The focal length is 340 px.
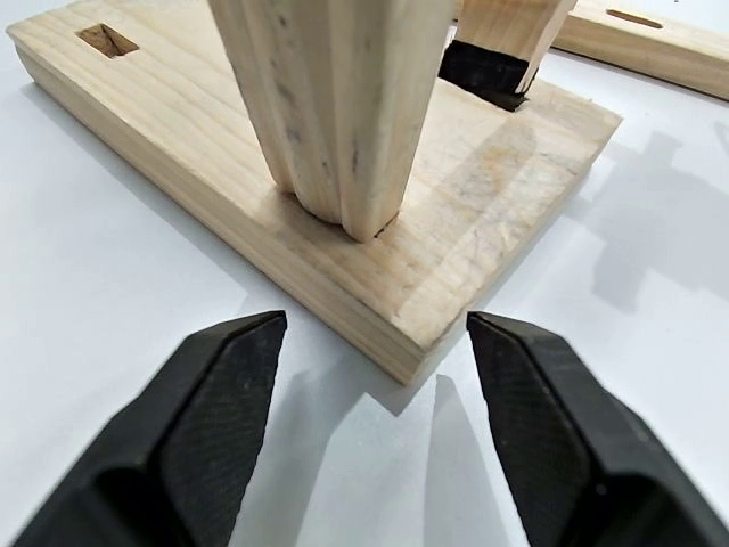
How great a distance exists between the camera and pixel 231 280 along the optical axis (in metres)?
0.12

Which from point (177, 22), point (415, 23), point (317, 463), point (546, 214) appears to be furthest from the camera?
point (177, 22)

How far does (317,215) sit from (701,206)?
166mm

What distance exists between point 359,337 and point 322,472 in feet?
0.12

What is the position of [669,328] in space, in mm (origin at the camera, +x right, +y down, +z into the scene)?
(101, 10, 117)

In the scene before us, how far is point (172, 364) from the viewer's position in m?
0.06

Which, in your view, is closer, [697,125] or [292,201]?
[292,201]

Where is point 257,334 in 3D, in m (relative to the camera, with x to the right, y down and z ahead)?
(-0.026, 0.008, 0.079)

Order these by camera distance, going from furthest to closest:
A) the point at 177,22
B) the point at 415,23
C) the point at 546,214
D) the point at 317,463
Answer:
the point at 177,22
the point at 546,214
the point at 317,463
the point at 415,23

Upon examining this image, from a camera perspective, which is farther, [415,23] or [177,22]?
[177,22]

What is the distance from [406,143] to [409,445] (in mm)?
79

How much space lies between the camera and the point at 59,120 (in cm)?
16.3

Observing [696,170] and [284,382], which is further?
[696,170]

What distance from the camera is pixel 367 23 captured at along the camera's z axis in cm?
5.0

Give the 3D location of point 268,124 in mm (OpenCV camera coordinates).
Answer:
(-25, -41, 82)

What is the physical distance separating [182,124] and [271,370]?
0.10 meters

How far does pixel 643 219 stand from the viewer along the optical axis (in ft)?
0.47

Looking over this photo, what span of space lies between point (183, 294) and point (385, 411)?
80mm

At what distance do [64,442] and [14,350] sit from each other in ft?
0.13

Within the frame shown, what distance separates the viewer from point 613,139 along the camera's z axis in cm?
17.0

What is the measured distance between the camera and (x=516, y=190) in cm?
11.5

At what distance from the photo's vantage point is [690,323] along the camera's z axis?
0.12 meters

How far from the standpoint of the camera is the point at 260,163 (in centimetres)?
11.3
